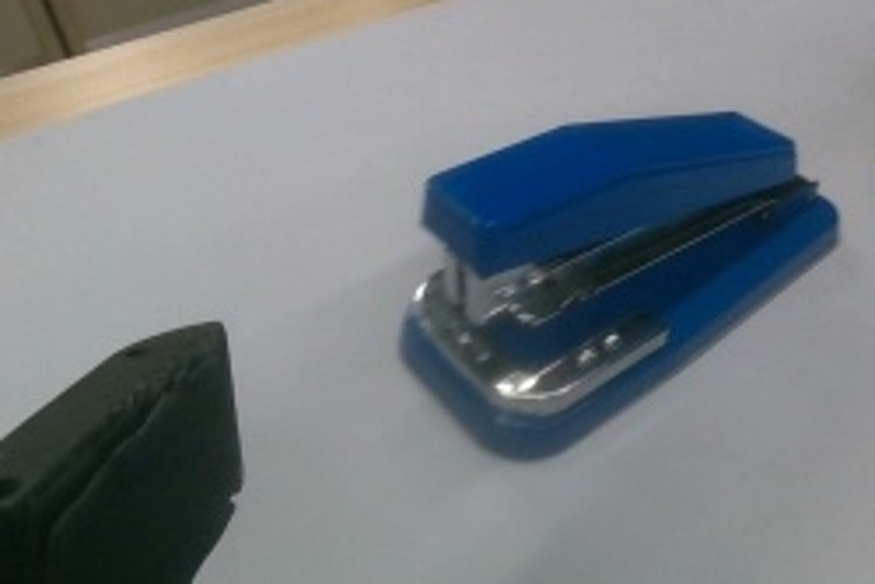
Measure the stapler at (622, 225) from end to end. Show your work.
Physical size ≈ 11.5 cm
Opposite edges: (418, 371), (760, 127)
Size in pixels = sqrt((760 - 418)^2 + (371 - 127)^2) = 420 px
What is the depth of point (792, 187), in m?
0.223
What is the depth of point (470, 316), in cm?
17.1
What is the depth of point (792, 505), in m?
0.170
